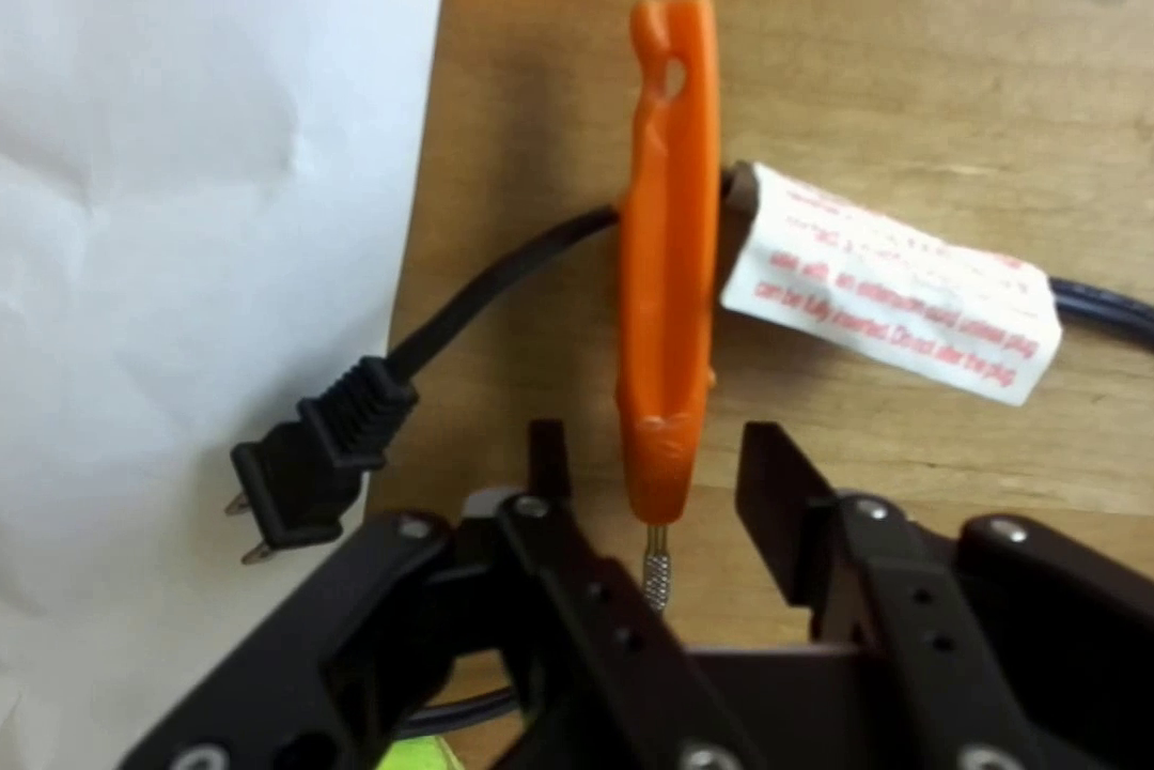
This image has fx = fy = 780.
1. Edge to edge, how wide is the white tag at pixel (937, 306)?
2.6 centimetres
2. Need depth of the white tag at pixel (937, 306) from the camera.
14.4 centimetres
